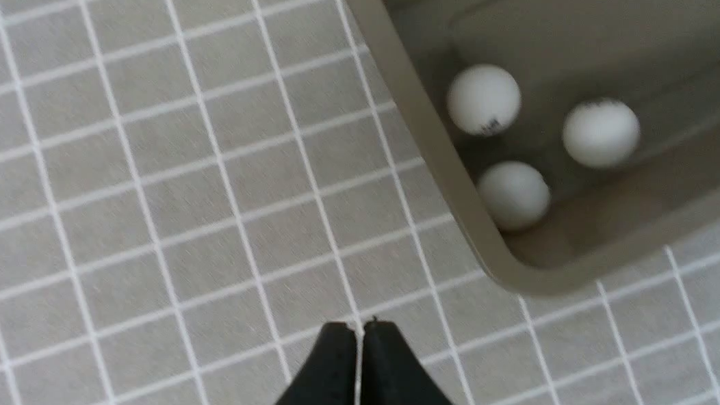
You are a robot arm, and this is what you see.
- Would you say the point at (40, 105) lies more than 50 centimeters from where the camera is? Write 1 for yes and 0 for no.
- 0
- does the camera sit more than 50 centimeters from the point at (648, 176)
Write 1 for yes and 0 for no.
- 0
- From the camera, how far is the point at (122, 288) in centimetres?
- About 34.5 centimeters.
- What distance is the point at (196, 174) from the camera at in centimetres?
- About 35.7 centimeters.
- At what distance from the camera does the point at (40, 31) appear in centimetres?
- About 35.8 centimeters.
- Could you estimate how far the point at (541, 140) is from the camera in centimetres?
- About 37.5 centimeters.
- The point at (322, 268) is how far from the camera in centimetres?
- About 35.8 centimeters.
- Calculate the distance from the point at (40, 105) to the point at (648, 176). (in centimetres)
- About 35.1 centimeters.
